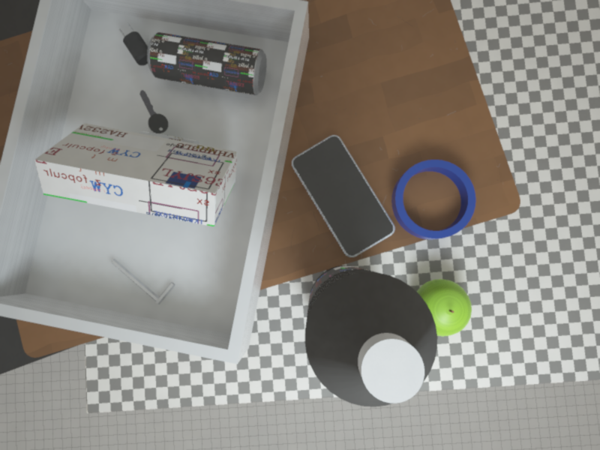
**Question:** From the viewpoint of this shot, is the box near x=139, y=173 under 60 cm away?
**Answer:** Yes.

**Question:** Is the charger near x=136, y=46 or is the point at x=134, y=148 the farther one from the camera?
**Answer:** charger near x=136, y=46

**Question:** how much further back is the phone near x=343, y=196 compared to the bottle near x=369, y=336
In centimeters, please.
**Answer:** 29.2

